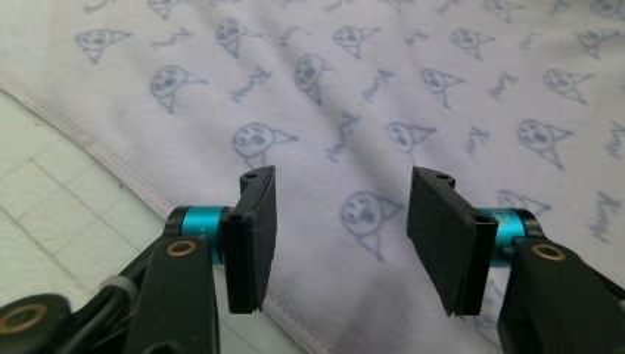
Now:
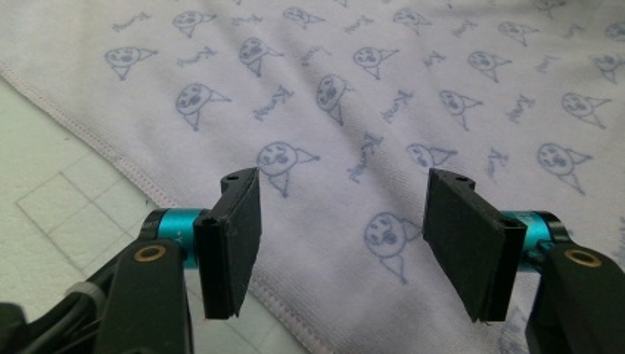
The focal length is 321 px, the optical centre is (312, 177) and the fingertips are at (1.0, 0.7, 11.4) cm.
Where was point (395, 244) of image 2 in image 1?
[373, 222]
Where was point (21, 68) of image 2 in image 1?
out of view
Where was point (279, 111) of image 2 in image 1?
[256, 92]
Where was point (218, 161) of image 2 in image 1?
[194, 143]
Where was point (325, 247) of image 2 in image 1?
[301, 226]
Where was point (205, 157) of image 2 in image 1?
[180, 139]
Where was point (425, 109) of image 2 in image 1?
[405, 88]
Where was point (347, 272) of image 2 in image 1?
[323, 251]
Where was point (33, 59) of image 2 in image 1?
[1, 43]
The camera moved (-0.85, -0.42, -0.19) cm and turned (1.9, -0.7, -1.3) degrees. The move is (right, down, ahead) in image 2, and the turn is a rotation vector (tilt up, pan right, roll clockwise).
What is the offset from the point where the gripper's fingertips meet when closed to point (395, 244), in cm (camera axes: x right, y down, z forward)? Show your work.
Same point in image 1: (373, 222)
Lens distortion: small
Corrected for the turn = (373, 222) rotated by (-1.9, 0.7, 1.3) degrees = (376, 234)
Disparity in x = 376 - 395 = -19 px
Pixels from centre = 376 - 312 = 64 px
Depth = (focal length * move right - pixels from centre * move ahead) / disparity = (321 * (-0.85) - 64 * (-0.19)) / (-19) = (-272.85 - (-12.16)) / (-19) = -260.69 / (-19) = 13.7 cm
Right of the camera = (x - centre x) * depth / focal length = (395 - 312) * 13.7 / 321 = 3.5 cm
Down from the camera = (y - centre y) * depth / focal length = (244 - 177) * 13.7 / 321 = 2.9 cm
From the fingertips = (right, down, depth) - fingertips = (3.5, 2.9, 13.7) - (1.0, 0.7, 11.4) = (2.5, 2.2, 2.3) cm
Between the fingers? no
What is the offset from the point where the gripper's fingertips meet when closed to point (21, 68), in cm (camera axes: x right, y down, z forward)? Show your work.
Same point in image 1: out of view, so can't triangulate
Depth by eye ≈ 18.1 cm
Right of the camera ≈ -16.6 cm
Down from the camera ≈ -6.2 cm
From the fingertips = (right, down, depth) - fingertips = (-16.6, -6.2, 18.1) - (1.0, 0.7, 11.4) = (-17.6, -6.9, 6.7) cm
Between the fingers? no
